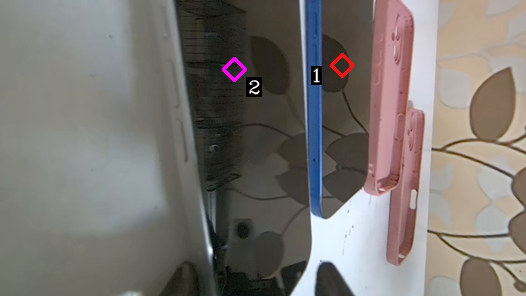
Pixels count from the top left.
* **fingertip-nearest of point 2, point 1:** point 2
